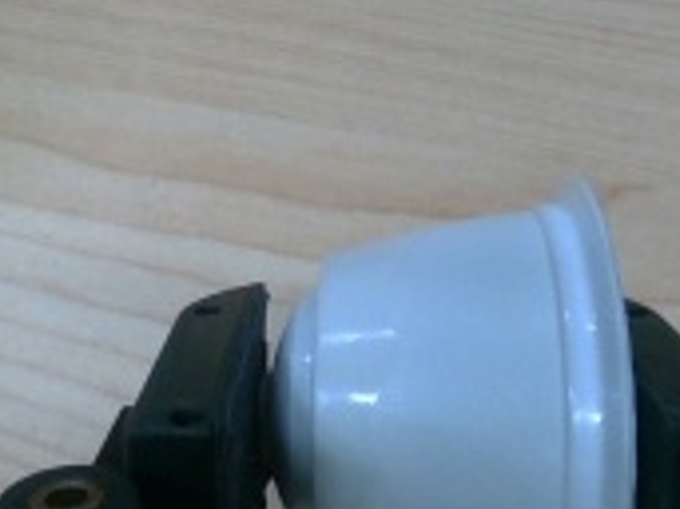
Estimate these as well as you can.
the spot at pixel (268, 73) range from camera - 17.7 cm
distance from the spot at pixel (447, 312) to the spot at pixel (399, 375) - 0.8 cm
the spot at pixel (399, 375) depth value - 8.0 cm
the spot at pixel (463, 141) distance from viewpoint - 16.7 cm
